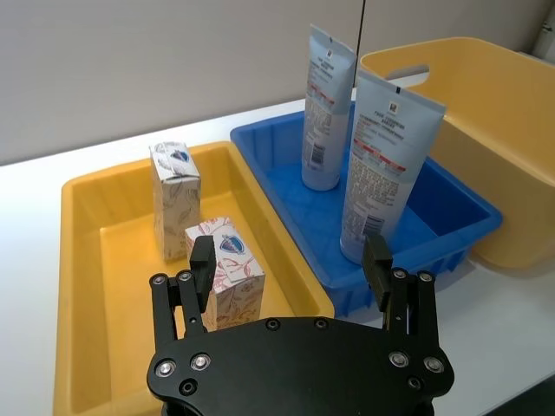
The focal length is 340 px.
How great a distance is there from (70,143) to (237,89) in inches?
10.08

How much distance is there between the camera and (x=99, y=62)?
1.411 feet

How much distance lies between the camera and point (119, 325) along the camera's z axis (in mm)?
292

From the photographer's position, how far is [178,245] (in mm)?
326

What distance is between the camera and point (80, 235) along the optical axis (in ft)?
0.98

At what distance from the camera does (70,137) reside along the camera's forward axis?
1.535ft

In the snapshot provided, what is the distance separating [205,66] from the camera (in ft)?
1.63

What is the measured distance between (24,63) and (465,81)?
56.5cm

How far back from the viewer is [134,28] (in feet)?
1.40

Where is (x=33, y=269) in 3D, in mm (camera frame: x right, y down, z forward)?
(-241, 61, 333)

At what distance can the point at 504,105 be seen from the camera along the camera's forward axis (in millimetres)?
442

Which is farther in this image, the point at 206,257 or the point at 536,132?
the point at 536,132

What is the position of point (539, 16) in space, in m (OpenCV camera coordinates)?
(0.537, -0.393, 0.692)

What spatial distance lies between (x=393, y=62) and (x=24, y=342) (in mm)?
493

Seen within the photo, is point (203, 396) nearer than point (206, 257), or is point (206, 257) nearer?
point (203, 396)

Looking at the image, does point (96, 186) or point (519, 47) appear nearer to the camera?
point (96, 186)

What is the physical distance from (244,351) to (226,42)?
19.09 inches

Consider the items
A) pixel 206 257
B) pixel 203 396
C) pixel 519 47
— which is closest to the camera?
pixel 203 396

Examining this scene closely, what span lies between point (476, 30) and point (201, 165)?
2.012ft

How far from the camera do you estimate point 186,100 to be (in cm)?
51.4

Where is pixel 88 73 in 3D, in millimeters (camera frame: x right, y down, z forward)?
(-240, -173, 431)

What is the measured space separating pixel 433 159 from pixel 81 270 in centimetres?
34.0

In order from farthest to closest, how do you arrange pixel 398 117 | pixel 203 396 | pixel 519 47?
pixel 519 47, pixel 398 117, pixel 203 396
